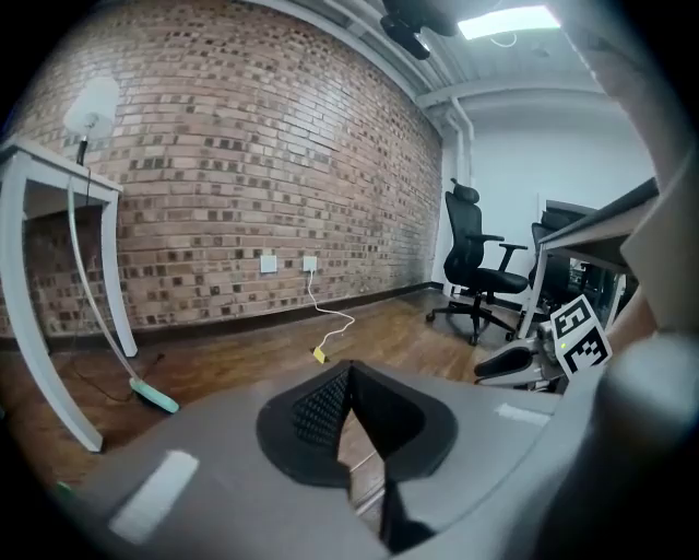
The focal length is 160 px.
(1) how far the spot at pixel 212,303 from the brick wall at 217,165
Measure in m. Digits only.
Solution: 0.672
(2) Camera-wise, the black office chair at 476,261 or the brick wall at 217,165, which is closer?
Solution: brick wall
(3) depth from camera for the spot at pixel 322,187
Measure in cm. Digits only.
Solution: 95.0
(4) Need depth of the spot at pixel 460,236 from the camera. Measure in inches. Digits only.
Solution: 42.9
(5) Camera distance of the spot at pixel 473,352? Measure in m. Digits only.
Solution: 0.770
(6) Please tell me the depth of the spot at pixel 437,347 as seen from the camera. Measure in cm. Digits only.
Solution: 83.8
